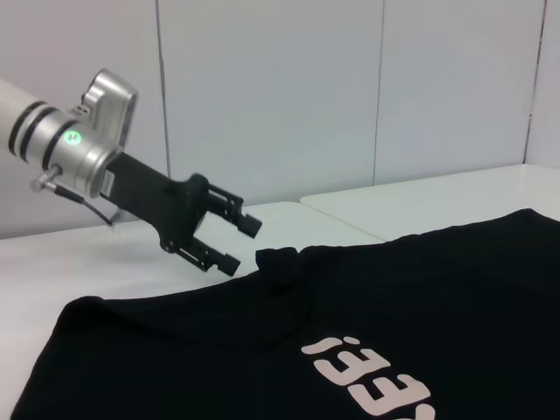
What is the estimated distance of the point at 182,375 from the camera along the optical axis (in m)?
0.393

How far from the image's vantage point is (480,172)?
109.4 centimetres

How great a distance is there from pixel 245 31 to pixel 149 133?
21.0 cm

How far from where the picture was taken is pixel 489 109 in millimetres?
1080

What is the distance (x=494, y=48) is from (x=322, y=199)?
476mm

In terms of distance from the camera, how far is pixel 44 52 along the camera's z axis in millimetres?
687

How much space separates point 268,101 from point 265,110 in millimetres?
14

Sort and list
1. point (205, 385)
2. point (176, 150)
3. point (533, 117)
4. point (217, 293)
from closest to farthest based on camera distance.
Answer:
point (205, 385), point (217, 293), point (176, 150), point (533, 117)

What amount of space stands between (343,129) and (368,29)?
170 millimetres

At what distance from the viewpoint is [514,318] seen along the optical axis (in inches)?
19.20

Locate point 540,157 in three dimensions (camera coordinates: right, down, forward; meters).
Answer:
(0.540, -0.115, 1.134)

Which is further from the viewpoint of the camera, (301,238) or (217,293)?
(301,238)

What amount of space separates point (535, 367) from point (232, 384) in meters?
0.232

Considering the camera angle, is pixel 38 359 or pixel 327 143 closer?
pixel 38 359

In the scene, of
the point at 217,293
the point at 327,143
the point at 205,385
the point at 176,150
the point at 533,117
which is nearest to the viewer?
the point at 205,385

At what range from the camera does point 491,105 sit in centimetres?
107.8

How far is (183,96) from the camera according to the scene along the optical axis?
78.5 cm

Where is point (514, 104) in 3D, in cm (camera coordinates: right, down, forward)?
(47.6, -22.1, 110.8)

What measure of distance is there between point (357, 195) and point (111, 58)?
17.73 inches

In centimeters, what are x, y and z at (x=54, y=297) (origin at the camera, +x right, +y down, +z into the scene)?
(-22.8, 8.6, 52.9)

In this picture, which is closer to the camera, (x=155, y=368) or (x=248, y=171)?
(x=155, y=368)

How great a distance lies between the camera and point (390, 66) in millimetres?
941

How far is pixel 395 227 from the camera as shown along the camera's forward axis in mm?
751
